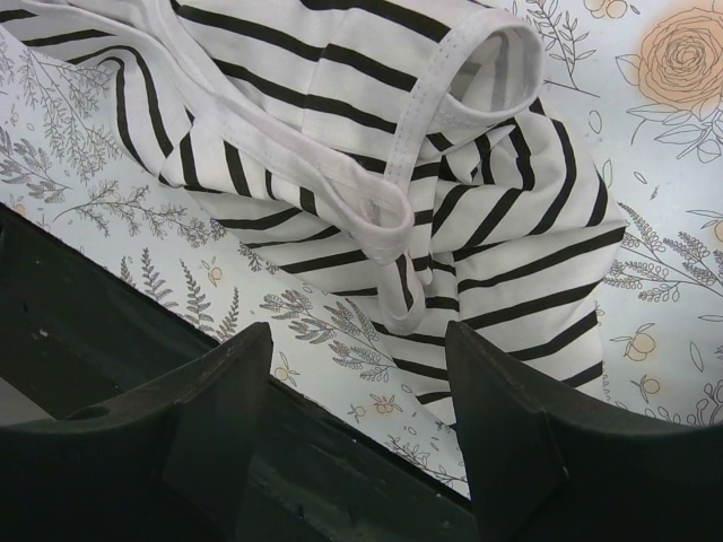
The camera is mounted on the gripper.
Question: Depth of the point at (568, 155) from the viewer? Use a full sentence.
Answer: The camera sees the point at (568, 155) at a depth of 0.173 m.

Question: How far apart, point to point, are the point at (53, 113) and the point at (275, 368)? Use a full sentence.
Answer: A string stretched from the point at (53, 113) to the point at (275, 368) would measure 0.237 m.

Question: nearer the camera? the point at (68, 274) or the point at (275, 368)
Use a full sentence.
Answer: For the point at (68, 274) versus the point at (275, 368), closer to the camera is the point at (275, 368).

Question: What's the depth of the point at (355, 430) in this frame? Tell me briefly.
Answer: The depth at the point at (355, 430) is 0.254 m.

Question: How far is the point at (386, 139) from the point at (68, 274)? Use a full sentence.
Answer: The direct distance between the point at (386, 139) and the point at (68, 274) works out to 0.271 m.

